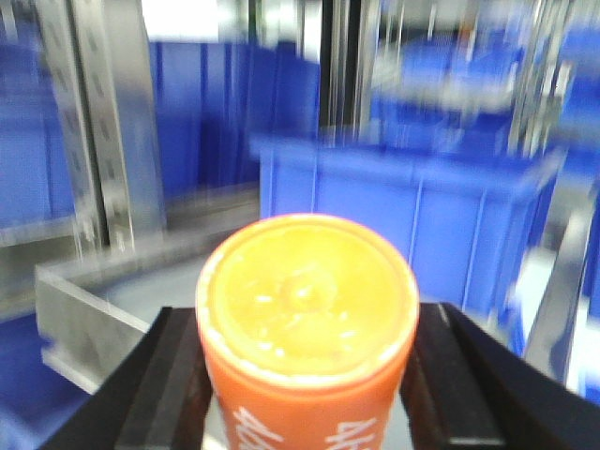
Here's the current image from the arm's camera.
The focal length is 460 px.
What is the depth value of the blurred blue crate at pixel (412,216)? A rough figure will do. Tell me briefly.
Roughly 53 cm from the viewpoint.
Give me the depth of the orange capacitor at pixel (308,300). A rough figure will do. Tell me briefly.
9 cm from the camera.
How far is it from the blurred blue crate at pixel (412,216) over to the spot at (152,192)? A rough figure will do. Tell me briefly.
Around 34 cm, point to point.
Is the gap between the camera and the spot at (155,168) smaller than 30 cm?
No
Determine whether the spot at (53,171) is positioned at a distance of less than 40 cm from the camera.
No
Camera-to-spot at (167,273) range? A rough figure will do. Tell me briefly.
Looks like 62 cm.
